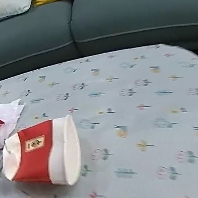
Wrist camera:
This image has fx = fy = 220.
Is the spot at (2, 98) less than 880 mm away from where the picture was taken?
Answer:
yes
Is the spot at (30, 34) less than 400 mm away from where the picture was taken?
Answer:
no
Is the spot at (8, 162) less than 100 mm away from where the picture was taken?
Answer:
no
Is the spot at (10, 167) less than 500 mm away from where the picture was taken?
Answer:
yes
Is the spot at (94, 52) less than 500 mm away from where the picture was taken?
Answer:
no
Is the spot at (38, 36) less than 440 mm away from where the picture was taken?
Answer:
no
